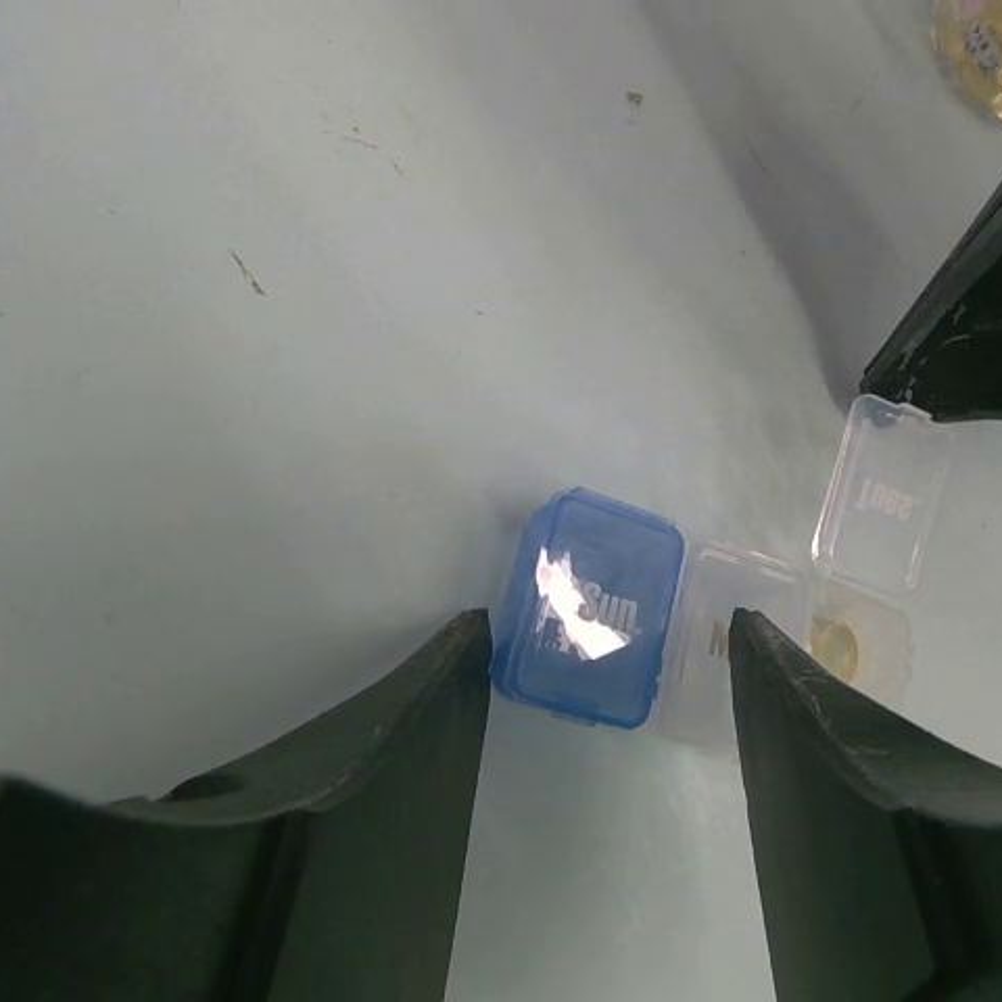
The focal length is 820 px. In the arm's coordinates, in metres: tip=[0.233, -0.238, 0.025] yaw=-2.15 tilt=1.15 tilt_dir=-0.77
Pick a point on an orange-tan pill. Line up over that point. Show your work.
Orange-tan pill: pixel (846, 641)
Where the gripper would land: (608, 604)
Offset right in the picture ~ 0.065 m
Offset up in the picture ~ -0.004 m
Picture right, in the arm's axes = (cos(yaw), sin(yaw)) = (cos(-2.15), sin(-2.15)) = (-0.547, -0.837)
Picture up, in the arm's axes = (-sin(yaw), cos(yaw)) = (0.837, -0.547)
Move = offset right * picture right + offset up * picture up = 0.065 * (-0.547, -0.837) + (-0.004) * (0.837, -0.547) = (-0.039, -0.052) m
Goal = tip + move = (0.233, -0.238) + (-0.039, -0.052) = (0.194, -0.290) m
Distance to move = sqrt((-0.039)**2 + (-0.052)**2) = 0.065 m
Lined up already (within 0.02 m)? 0.065 >= 0.02, so no
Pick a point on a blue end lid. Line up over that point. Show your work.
Blue end lid: pixel (587, 606)
Where the gripper would land: (608, 604)
Offset right in the picture ~ -0.008 m
Offset up in the picture ~ -0.002 m
Picture right, in the arm's axes = (cos(yaw), sin(yaw)) = (cos(-2.15), sin(-2.15)) = (-0.547, -0.837)
Picture up, in the arm's axes = (-sin(yaw), cos(yaw)) = (0.837, -0.547)
Move = offset right * picture right + offset up * picture up = -0.008 * (-0.547, -0.837) + (-0.002) * (0.837, -0.547) = (0.003, 0.008) m
Goal = tip + move = (0.233, -0.238) + (0.003, 0.008) = (0.236, -0.230) m
Distance to move = sqrt(0.003**2 + 0.008**2) = 0.009 m
Lined up already (within 0.02 m)? 0.009 < 0.02, so yes
